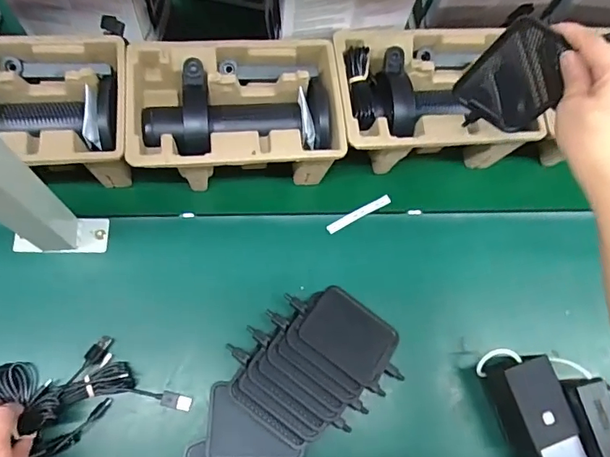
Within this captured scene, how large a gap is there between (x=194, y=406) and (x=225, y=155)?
26.1cm

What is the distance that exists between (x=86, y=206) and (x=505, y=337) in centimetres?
52.6

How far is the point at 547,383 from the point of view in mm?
507

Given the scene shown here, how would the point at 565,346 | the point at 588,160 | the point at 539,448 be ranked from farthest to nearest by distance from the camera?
1. the point at 565,346
2. the point at 539,448
3. the point at 588,160

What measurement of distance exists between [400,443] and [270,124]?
16.45 inches

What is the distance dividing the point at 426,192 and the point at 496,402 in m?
0.275

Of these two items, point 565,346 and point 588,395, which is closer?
point 588,395

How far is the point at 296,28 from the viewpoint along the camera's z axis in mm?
535

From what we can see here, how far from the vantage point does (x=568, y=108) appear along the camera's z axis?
0.382 meters

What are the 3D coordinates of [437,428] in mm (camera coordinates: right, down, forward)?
(163, 248, 611)

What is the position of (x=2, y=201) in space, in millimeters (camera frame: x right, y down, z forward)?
(-245, -22, 390)

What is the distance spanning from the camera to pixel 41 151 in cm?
46.9

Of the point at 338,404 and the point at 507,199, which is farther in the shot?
the point at 507,199

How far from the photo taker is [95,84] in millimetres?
507

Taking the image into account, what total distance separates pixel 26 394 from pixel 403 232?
1.555 ft

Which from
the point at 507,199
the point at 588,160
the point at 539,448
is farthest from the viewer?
the point at 507,199

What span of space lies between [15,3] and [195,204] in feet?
0.975

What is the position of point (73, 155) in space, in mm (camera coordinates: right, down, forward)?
(-223, -70, 466)

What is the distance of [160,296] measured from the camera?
56.0cm

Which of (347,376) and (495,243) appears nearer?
(347,376)

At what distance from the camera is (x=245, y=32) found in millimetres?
868

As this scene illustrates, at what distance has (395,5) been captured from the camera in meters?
0.551

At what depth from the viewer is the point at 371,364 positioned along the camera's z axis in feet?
1.742
